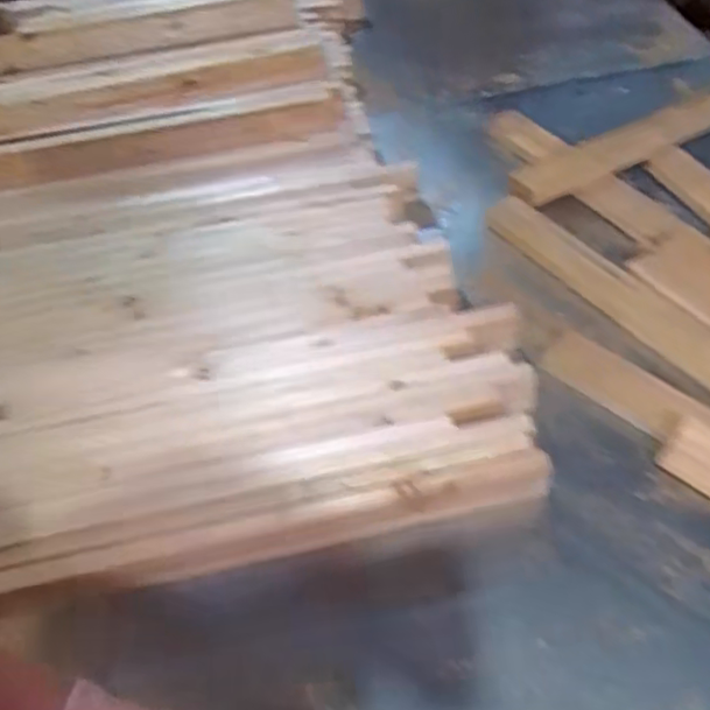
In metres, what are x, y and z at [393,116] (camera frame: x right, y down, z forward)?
(0.057, -0.350, 1.043)

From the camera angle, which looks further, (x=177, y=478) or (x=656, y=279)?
(x=656, y=279)

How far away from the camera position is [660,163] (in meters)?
0.890

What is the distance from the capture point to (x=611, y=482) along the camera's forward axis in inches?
24.68

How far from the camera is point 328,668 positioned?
554 millimetres

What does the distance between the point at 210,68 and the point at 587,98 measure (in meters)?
0.551

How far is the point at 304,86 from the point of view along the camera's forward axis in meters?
0.974

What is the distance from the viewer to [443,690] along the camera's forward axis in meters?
0.539

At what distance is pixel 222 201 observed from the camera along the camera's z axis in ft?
2.831

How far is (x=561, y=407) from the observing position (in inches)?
26.53

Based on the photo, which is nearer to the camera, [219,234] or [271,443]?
[271,443]

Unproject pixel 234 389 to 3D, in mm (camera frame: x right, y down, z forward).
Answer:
(-112, 32, 677)

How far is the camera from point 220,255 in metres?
0.800

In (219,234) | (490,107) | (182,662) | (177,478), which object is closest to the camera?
(182,662)

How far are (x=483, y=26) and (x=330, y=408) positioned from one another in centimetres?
81.9

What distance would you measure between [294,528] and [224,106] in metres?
0.584

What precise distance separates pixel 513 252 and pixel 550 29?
57.5 cm

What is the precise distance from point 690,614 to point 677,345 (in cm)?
27.6

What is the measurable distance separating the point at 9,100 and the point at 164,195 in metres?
0.296

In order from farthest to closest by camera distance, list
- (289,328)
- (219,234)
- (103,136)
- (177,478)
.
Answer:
(103,136), (219,234), (289,328), (177,478)

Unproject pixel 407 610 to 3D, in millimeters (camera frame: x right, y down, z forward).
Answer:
(42, 203, 575)

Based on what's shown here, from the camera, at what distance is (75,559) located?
0.585 m

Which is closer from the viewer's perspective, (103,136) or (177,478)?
(177,478)
